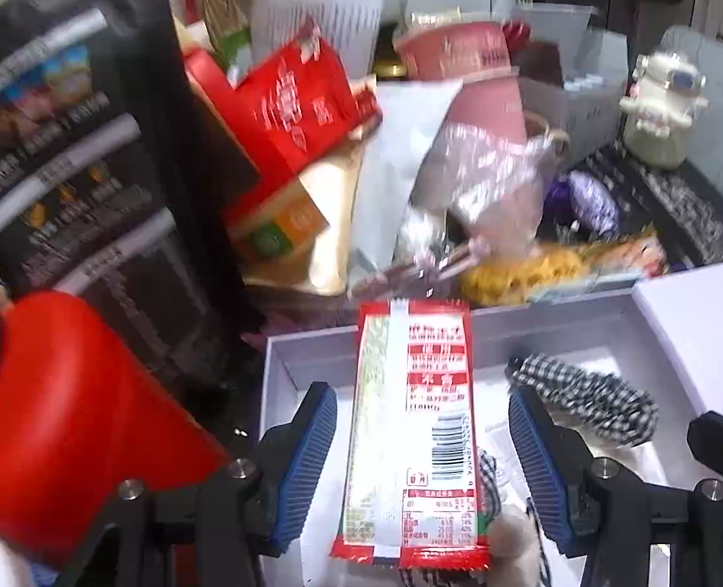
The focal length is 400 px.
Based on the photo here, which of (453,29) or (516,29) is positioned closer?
(453,29)

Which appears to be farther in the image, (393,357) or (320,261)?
(320,261)

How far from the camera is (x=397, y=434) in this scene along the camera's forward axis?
0.158m

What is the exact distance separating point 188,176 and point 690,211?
0.491 m

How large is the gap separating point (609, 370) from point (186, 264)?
0.874ft

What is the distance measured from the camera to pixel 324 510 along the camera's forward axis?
7.70 inches

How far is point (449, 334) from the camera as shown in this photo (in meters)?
0.195

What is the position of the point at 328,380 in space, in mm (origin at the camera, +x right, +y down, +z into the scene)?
(-21, 54, 240)

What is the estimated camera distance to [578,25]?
0.374 m

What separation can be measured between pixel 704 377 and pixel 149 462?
26.2cm

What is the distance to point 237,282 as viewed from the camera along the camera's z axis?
0.225 metres

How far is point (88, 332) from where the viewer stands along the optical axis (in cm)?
11.0

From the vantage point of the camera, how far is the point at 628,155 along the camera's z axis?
0.422 meters

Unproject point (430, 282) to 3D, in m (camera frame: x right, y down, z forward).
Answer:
(0.038, -0.006, 0.218)

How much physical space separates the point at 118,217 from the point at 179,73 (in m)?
0.069

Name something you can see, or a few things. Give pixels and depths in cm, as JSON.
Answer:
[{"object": "red-and-white snack packet", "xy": [413, 432], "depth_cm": 15.7}]

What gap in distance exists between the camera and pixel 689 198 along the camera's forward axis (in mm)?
348
